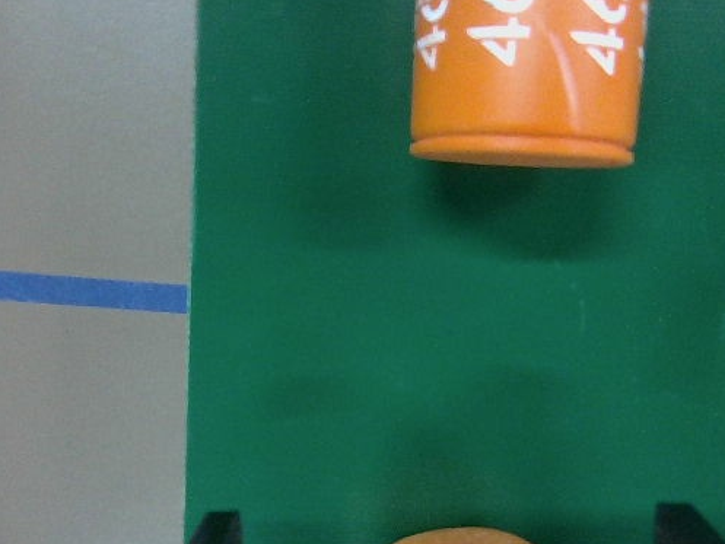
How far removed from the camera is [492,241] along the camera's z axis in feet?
0.523

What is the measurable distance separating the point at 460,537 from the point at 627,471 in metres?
0.045

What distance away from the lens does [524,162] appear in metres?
0.133

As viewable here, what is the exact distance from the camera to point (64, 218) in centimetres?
23.4

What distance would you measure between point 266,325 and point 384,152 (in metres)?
0.050

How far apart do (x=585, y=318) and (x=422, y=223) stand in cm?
4.5

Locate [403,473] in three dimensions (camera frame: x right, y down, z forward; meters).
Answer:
(0.010, 0.050, 0.167)

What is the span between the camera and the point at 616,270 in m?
0.159

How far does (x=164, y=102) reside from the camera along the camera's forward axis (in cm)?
22.8

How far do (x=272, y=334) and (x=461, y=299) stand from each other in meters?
0.046

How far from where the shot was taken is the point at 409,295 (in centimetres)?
16.1

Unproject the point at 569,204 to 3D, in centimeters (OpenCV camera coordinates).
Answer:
(4.9, -1.6, 15.8)

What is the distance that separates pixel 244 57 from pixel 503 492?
0.121m

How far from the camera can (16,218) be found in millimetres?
234

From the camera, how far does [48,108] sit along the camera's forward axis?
22.9 centimetres

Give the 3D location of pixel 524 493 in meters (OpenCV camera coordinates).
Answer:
(0.040, 0.055, 0.166)

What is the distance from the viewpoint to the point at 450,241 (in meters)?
0.160

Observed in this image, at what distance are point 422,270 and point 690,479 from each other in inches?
3.33
